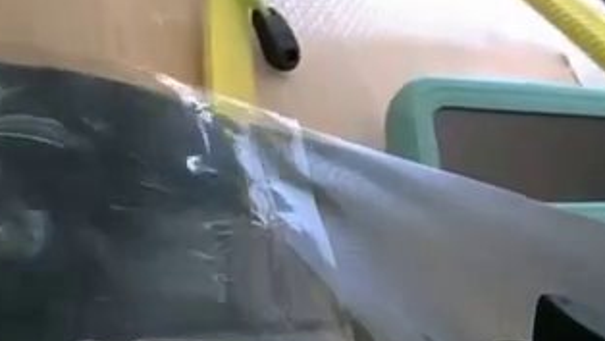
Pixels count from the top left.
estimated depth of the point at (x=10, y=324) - 3.7 inches
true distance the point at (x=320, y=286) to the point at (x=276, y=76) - 3.5 inches
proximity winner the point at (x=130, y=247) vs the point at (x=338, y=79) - the point at (x=130, y=247)
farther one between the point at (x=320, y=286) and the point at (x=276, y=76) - the point at (x=276, y=76)
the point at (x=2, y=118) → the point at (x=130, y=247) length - 1.3 inches
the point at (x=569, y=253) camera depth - 4.9 inches
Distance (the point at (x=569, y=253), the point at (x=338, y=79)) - 3.8 inches
